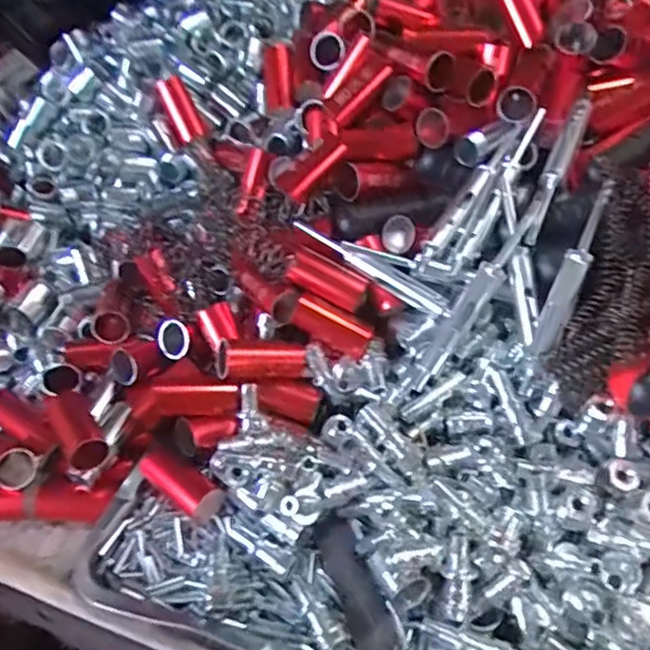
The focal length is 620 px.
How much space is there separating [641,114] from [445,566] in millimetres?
376

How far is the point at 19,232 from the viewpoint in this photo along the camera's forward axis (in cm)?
59.8

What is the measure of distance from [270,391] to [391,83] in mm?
274

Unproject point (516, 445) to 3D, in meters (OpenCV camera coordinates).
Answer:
(0.125, 0.079, 0.401)

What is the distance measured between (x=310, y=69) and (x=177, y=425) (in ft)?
1.134

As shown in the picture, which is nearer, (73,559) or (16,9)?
(73,559)

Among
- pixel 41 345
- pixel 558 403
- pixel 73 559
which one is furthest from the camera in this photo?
pixel 41 345

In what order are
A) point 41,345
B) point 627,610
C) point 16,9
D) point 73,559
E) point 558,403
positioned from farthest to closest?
point 16,9 > point 41,345 > point 73,559 > point 558,403 > point 627,610

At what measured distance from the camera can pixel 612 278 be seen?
0.410 metres

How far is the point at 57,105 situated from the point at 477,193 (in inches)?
17.74

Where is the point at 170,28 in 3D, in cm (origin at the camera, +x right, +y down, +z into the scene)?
(-16.5, -31.6, 65.6)

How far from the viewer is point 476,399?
419 mm

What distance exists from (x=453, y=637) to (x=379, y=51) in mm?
445

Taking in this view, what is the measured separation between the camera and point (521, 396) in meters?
0.413

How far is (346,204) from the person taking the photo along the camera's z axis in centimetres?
50.1

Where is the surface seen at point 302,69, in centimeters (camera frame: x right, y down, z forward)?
(-2.1, -23.9, 57.4)

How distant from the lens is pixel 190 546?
1.482 feet

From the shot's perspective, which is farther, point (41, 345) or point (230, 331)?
point (41, 345)

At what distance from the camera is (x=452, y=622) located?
1.235 ft

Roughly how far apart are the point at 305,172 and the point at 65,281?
244mm

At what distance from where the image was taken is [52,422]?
0.470m

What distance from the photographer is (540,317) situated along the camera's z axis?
423 mm

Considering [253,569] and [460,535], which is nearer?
[460,535]
